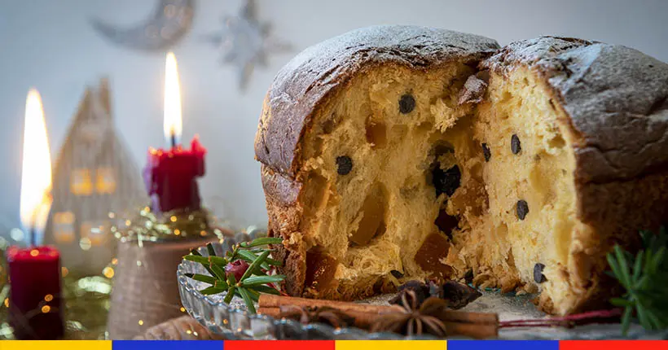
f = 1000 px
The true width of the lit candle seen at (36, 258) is 1.0 in.
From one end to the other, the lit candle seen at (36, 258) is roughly 5.5 in.
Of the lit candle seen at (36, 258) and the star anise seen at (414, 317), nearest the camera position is the star anise.
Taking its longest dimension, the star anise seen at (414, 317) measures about 1.4 in.
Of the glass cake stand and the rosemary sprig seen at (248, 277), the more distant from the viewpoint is the rosemary sprig.
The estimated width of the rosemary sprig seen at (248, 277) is 1.5 in.
